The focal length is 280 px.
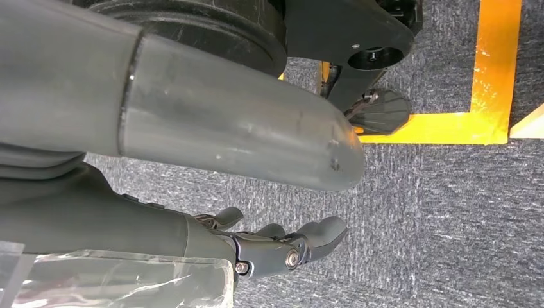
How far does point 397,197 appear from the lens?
0.69 metres

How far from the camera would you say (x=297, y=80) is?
84.6 cm

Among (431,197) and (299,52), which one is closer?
(299,52)

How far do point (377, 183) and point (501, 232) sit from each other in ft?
0.88

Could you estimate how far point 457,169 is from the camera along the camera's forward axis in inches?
24.71

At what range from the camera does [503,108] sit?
593 millimetres

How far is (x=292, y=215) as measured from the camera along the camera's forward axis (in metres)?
0.83

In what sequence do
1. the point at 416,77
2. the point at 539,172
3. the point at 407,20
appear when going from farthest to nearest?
the point at 416,77 > the point at 539,172 > the point at 407,20

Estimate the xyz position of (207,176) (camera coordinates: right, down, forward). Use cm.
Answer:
(-23.0, 6.9, 100.3)

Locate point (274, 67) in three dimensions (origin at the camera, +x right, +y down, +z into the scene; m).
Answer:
(0.002, -0.062, 0.190)

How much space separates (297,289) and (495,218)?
1.715 ft

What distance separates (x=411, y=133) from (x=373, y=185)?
15.9 cm

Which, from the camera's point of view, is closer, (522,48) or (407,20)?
(407,20)

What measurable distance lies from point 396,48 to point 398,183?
492mm

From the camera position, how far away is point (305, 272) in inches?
31.11

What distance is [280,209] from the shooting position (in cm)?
84.9

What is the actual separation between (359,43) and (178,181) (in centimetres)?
95.3

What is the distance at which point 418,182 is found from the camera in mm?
666

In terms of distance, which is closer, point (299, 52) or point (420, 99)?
point (299, 52)

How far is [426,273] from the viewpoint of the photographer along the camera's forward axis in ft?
2.10

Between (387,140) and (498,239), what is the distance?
31.4 cm

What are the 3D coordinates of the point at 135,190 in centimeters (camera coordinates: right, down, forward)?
(-59.7, 14.7, 121.4)

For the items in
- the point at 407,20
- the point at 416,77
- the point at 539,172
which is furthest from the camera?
the point at 416,77
